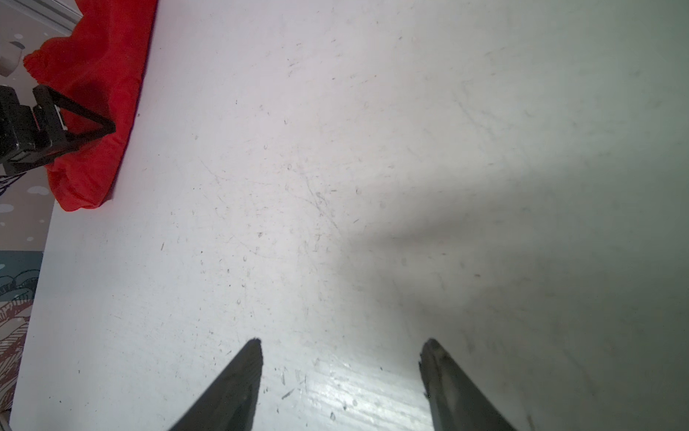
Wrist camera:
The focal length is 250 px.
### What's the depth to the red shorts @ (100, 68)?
13.3 inches or so.

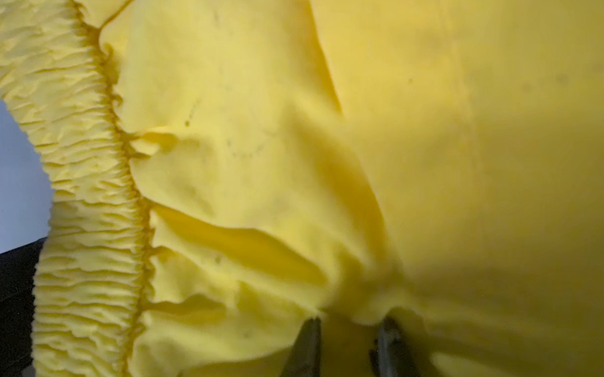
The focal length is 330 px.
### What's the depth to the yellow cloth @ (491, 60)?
2.5 inches or so.

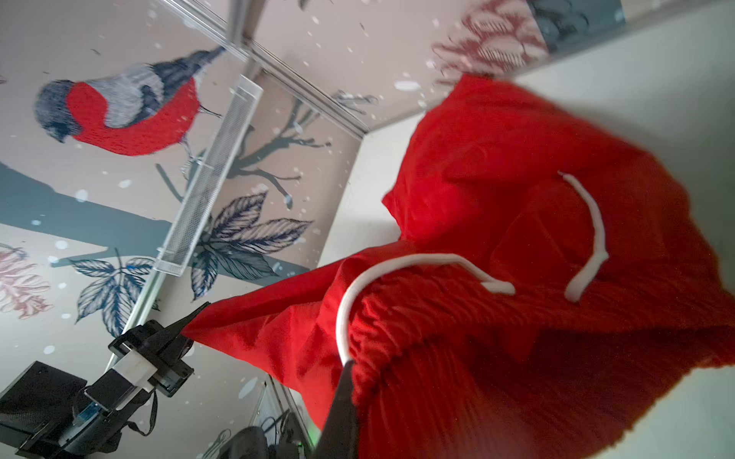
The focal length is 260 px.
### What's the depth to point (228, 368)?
28.9 inches or so.

